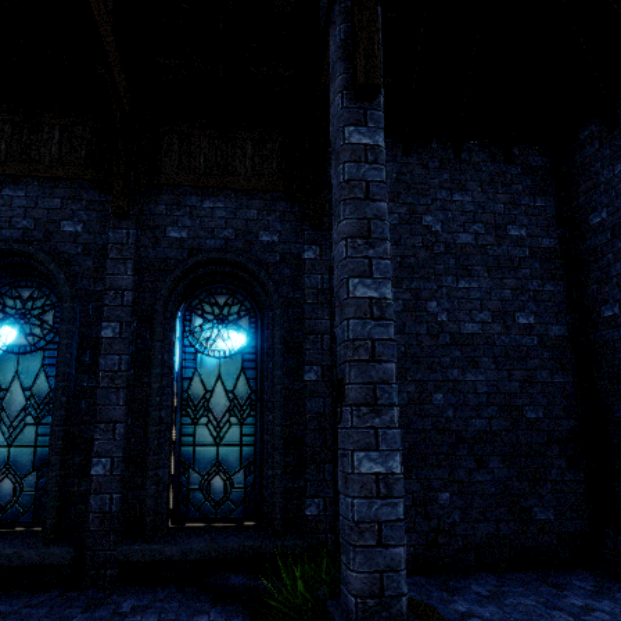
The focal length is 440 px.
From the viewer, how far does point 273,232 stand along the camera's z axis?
7.26m

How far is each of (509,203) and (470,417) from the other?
3845 mm

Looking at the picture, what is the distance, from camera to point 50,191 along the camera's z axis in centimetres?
680

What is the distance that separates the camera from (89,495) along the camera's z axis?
224 inches

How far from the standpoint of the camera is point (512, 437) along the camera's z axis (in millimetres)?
7038

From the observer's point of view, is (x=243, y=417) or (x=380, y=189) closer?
(x=380, y=189)

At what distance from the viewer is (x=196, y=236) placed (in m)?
7.01

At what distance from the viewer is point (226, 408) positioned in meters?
6.75

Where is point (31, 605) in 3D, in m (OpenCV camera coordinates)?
(-3.37, 3.55, 4.82)

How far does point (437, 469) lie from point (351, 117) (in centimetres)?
502

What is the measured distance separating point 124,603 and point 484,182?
8.47 meters

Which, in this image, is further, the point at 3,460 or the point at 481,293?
the point at 481,293

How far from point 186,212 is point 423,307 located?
4082 mm

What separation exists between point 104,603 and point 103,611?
10.5 inches

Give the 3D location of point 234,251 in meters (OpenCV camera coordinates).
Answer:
(-1.21, -0.91, 7.06)

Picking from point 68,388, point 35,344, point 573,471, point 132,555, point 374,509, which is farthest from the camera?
point 573,471

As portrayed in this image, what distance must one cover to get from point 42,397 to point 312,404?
406 centimetres

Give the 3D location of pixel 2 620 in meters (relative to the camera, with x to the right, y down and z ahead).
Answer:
(-3.42, 3.42, 4.39)

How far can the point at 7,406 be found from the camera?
6.19m

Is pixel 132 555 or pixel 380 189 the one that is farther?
pixel 132 555

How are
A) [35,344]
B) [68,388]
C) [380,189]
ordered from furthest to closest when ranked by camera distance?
[35,344] → [68,388] → [380,189]

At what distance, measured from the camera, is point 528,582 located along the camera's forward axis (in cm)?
597

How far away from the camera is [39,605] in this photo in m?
4.82
